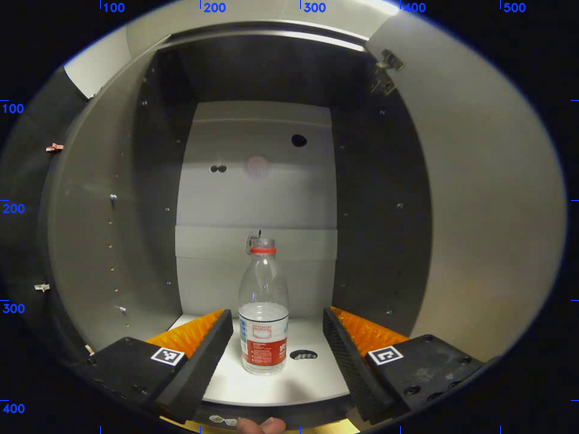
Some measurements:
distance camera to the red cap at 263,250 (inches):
8.3
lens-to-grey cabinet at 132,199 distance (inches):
8.0
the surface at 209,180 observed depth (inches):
14.9
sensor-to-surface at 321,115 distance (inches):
17.6
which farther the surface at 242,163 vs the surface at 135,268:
surface at 242,163
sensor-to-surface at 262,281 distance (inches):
8.0
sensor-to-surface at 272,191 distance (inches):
15.7
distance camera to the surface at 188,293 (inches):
13.8
